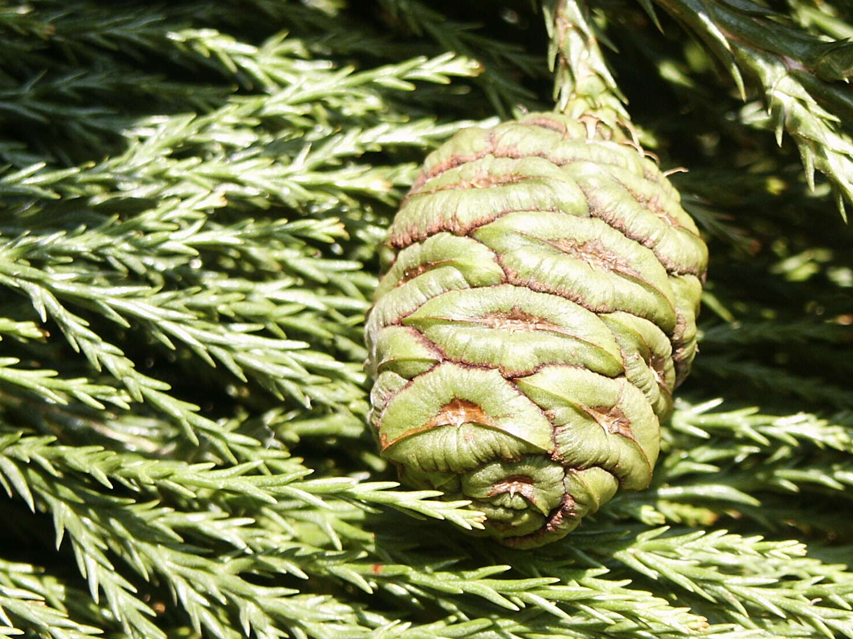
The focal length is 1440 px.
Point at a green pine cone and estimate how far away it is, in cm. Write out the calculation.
Position in the image: (535, 322)
Edge pixels: (500, 537), (566, 119)
Span in the image = sqrt((566 - 500)**2 + (537 - 119)**2) = 423 px
Actual span ~ 5.3 cm
Depth = focal length * actual span / span in the image = 1440 * 5.3 / 423 = 18.0 cm
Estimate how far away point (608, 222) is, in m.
0.18
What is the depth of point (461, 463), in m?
0.18
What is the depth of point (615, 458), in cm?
17.8
